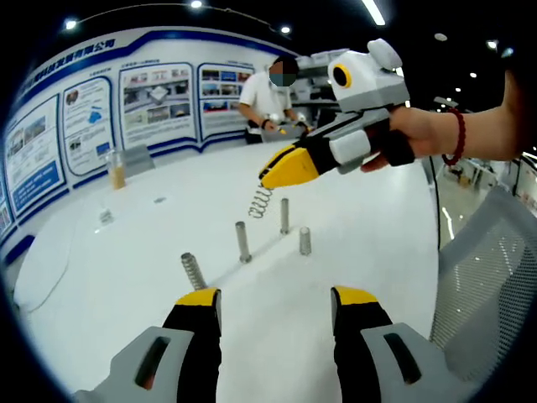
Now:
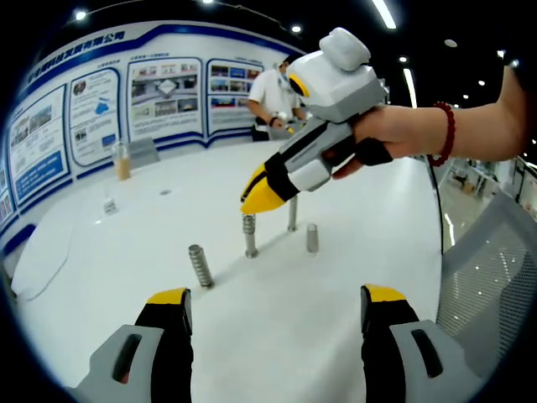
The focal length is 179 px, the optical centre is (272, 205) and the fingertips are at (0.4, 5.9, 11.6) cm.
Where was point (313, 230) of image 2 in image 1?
[306, 233]
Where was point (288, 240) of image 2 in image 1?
[281, 244]
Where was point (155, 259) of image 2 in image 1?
[152, 268]
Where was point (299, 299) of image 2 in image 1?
[292, 302]
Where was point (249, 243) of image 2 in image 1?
[243, 248]
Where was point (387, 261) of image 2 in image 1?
[381, 259]
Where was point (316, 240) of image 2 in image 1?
[309, 243]
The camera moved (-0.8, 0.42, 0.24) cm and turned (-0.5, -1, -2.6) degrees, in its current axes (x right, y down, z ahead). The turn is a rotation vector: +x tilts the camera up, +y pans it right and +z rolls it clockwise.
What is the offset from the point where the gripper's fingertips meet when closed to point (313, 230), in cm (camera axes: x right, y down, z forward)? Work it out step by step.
In image 1: (306, 233)
Lens distortion: small
Without the rotation = (306, 233) rotated by (0.5, 1, 2.6) degrees = (308, 233)
Shift in x = 308 - 313 = -5 px, too small to triangulate
Depth by eye: about 26.5 cm
Right of the camera = (x - centre x) * depth / focal length = (313 - 272) * 26.5 / 179 = 6.1 cm
Down from the camera = (y - centre y) * depth / focal length = (230 - 205) * 26.5 / 179 = 3.7 cm
From the fingertips = (right, down, depth) - fingertips = (6.1, 3.7, 26.5) - (0.4, 5.9, 11.6) = (5.7, -2.2, 14.9) cm
Between the fingers? no
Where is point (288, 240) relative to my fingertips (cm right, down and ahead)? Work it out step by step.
In image 1: (281, 244)
Lens distortion: small
Without the rotation = (281, 244) rotated by (0.5, 1, 2.6) degrees = (282, 243)
Shift in x = 282 - 288 = -6 px, too small to triangulate
Depth by eye: about 26.1 cm
Right of the camera = (x - centre x) * depth / focal length = (288 - 272) * 26.1 / 179 = 2.3 cm
Down from the camera = (y - centre y) * depth / focal length = (240 - 205) * 26.1 / 179 = 5.1 cm
From the fingertips = (right, down, depth) - fingertips = (2.3, 5.1, 26.1) - (0.4, 5.9, 11.6) = (1.9, -0.8, 14.5) cm
Between the fingers? no
